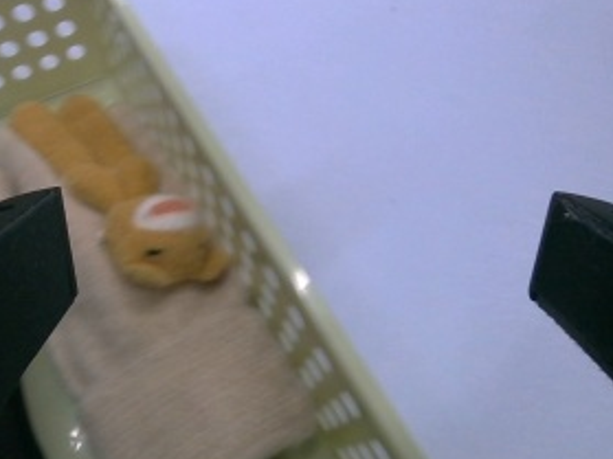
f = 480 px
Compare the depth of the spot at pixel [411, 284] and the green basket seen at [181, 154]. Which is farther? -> The spot at pixel [411, 284]
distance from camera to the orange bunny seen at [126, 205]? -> Approximately 17.6cm
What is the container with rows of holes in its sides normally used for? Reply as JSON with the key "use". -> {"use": "holding and carrying small items"}
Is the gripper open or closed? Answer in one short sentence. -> The gripper is open.
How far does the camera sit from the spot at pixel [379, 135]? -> Approximately 27.0cm
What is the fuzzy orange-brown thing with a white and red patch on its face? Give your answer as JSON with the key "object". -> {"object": "stuffed animal toy"}
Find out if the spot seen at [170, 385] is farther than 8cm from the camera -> Yes
